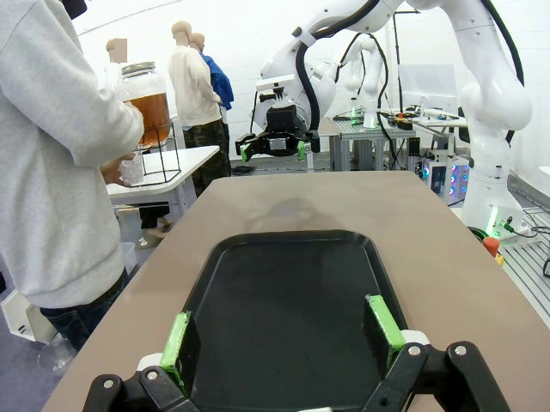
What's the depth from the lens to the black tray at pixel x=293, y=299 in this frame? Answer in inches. ~15.7 inches.
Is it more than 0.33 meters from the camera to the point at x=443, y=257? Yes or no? Yes.
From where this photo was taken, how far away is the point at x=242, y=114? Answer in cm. ~385.9 centimeters.
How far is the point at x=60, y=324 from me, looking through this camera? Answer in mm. ~452 millimeters.
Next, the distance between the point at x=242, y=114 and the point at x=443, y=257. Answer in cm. ~378.9 centimeters.
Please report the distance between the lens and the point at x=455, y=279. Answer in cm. ~39.9 centimeters.
